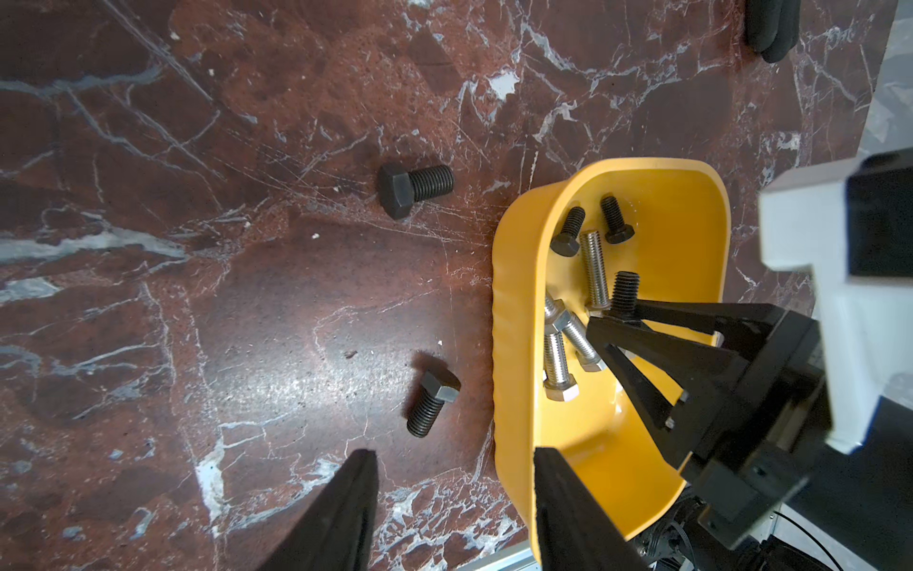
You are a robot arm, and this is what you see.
### How far off are the gripper fingertips from the silver threaded shaft at x=591, y=242? Tell me briefly.
The gap from the gripper tips to the silver threaded shaft at x=591, y=242 is around 7.5in.

